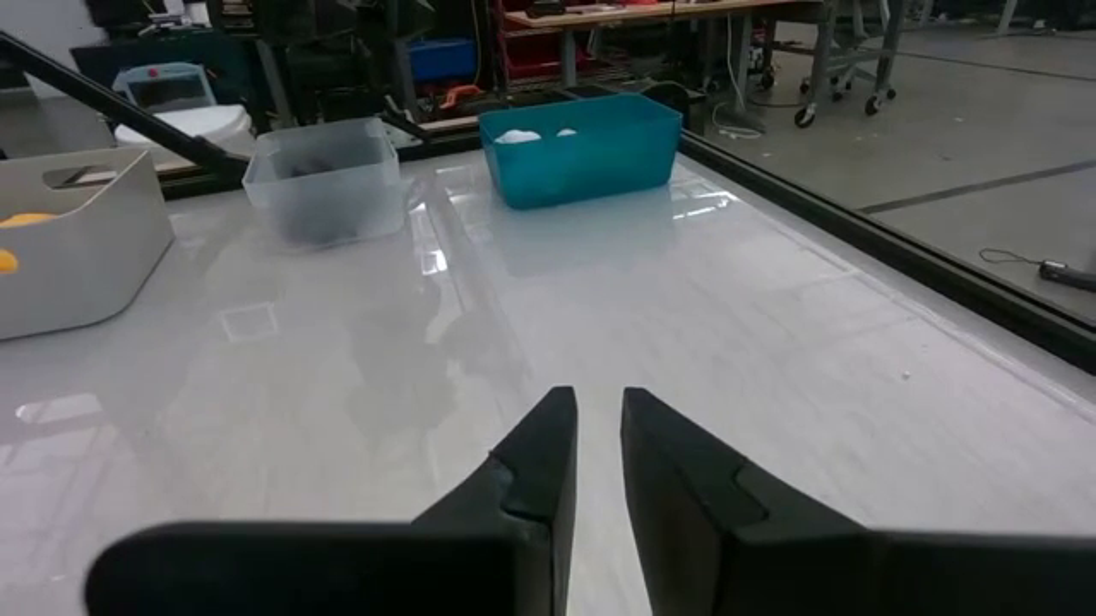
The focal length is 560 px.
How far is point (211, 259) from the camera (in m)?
0.484
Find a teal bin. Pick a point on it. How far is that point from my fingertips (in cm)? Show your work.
Where the fingertips would meet: pixel (604, 406), depth ≈ 10.9 cm
Teal bin: pixel (607, 161), depth ≈ 51.9 cm
Forward = object depth − fingertip depth = 51.9 − 10.9 = 41.0 cm
Right of the fingertips ≈ 4.3 cm
Down from the fingertips ≈ -15.9 cm
Straight-line distance = √(forward² + right² + down²) = √(41.0² + 4.3² + (-15.9)²) = 44.2 cm
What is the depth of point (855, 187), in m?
2.670
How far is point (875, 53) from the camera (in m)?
3.548
